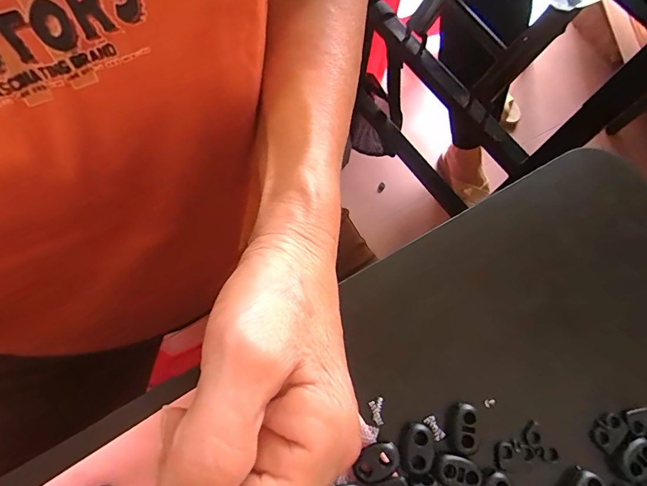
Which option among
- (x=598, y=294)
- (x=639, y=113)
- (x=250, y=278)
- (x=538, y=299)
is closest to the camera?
(x=250, y=278)

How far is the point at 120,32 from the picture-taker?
0.152 meters

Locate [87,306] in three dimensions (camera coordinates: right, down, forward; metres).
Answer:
(-0.160, 0.043, 0.275)

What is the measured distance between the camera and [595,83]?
3.904 feet

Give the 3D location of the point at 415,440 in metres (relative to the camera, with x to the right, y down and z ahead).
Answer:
(0.042, 0.091, 0.186)

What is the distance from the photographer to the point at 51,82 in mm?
153

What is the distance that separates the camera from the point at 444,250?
42.2cm

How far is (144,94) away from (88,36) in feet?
0.092

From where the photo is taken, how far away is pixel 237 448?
0.110m

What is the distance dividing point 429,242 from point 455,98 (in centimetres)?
21.7

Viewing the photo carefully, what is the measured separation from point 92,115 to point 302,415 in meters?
0.145

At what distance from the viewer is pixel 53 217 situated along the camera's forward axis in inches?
7.77

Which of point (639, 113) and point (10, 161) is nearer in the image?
point (10, 161)

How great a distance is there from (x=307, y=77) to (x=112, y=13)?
0.309ft

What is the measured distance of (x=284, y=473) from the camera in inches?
4.69

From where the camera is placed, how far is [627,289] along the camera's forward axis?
0.886 feet

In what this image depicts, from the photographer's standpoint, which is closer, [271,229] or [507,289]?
[271,229]

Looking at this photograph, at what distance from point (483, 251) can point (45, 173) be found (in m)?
0.342

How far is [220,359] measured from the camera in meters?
0.116

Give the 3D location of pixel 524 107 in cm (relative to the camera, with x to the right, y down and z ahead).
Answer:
(58.8, -39.7, 118.5)

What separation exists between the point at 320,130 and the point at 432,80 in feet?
1.429

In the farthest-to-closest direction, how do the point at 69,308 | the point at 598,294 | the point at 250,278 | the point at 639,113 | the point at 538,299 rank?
the point at 639,113
the point at 538,299
the point at 598,294
the point at 69,308
the point at 250,278
